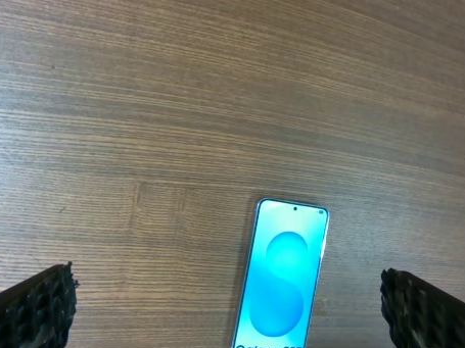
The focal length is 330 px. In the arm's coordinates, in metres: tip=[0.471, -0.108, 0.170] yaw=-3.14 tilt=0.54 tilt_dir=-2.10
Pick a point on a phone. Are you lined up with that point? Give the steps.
Phone: pixel (290, 227)
Spot straight below the gripper: (168, 209)
Gap right in the image ~ 0.106 m
Gap up in the image ~ -0.017 m
Image right, in the arm's axes = (cos(yaw), sin(yaw)) = (cos(-3.14), sin(-3.14)) = (-1.000, -0.002)
Image up, in the arm's axes = (-sin(yaw), cos(yaw)) = (0.002, -1.000)
Move = gap right * image right + gap up * image up = 0.106 * (-1.000, -0.002) + (-0.017) * (0.002, -1.000) = (-0.106, 0.017) m
Goal = tip + move = (0.471, -0.108) + (-0.106, 0.017) = (0.365, -0.091) m
Distance to move = sqrt((-0.106)**2 + 0.017**2) = 0.107 m
Lined up (within 0.02 m)? 0.107 >= 0.02, so no
